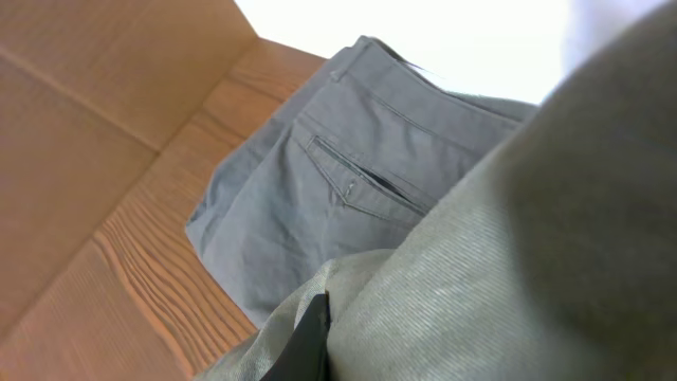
Hey, which is nearer the camera, pixel column 308, row 61 or pixel column 325, row 295?
A: pixel column 308, row 61 B: pixel column 325, row 295
B
Which of pixel column 348, row 186 and pixel column 287, row 52 is at the front, depth-wise?
A: pixel column 287, row 52 B: pixel column 348, row 186
B
What is the distance between the camera and pixel column 115, row 326?
A: 36.5cm B: 23.5cm C: 15.2cm
A
Range to pixel column 314, row 298?
A: 17.9cm B: 70.4cm C: 9.0cm D: 35.5cm
C
Depth reading at pixel column 146, row 326?
A: 16.0cm B: 3.3cm C: 7.3cm D: 35.1cm
D
